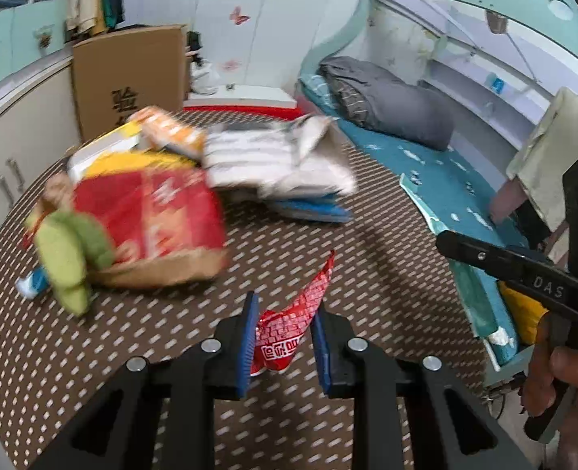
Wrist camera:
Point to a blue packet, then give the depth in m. column 312, row 210, 0.220 metres
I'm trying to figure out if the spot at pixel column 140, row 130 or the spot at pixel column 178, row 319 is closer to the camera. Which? the spot at pixel column 178, row 319
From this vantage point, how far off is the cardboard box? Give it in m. about 0.634 metres
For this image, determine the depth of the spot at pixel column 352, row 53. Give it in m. about 1.436 metres
